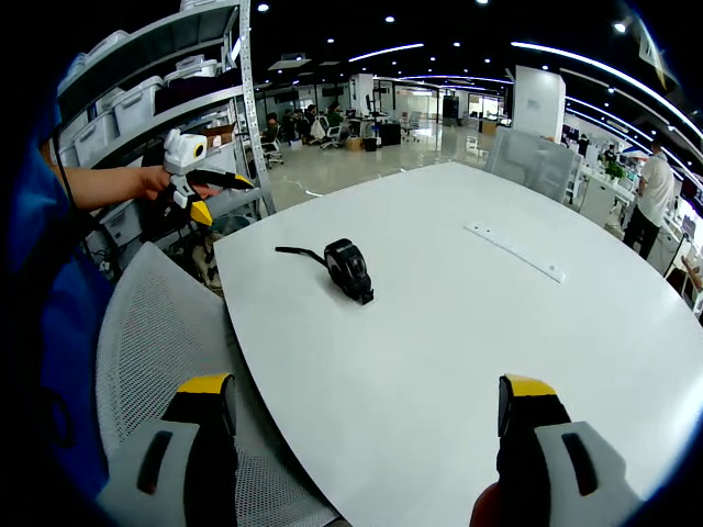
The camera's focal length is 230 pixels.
Is the surface at <178, 158> further back in the scene than the surface at <244, 251>? Answer in JSON. -> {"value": false}
Is the surface at <261, 253> further back in the scene than the surface at <417, 165>? Answer in JSON. -> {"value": false}
Is the surface at <460, 108> further back in the scene than the surface at <348, 158>? Answer in JSON. -> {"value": true}
Less than 20 inches between the lens and the surface at <191, 239>? Answer in JSON. -> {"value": false}
